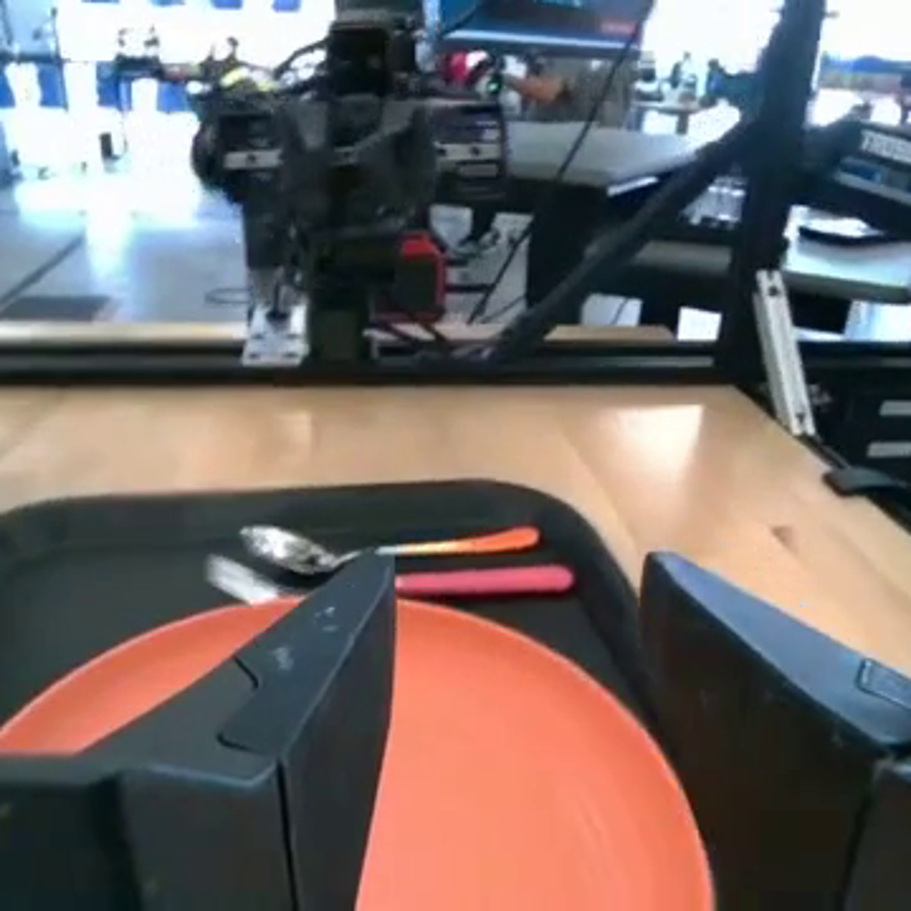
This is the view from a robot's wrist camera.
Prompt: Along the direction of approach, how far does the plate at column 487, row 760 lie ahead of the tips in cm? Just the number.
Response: 17.0

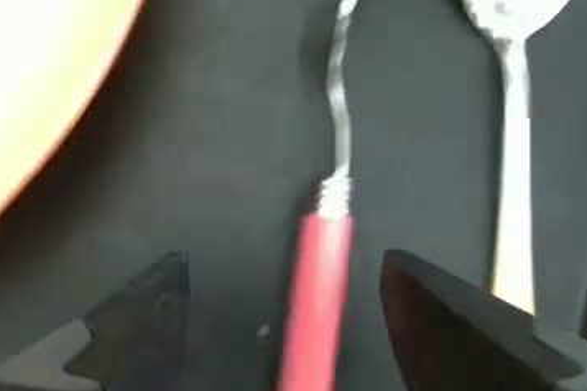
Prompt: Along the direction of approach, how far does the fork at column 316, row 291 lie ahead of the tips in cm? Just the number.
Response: 1.6

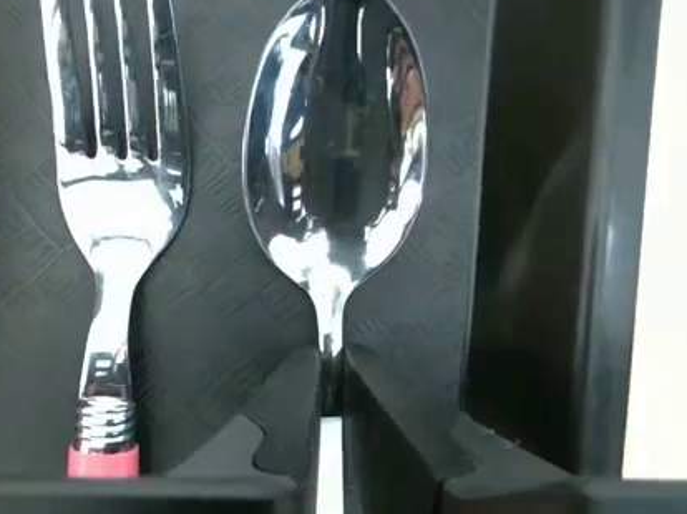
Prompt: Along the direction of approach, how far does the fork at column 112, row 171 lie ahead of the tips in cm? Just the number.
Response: 0.9

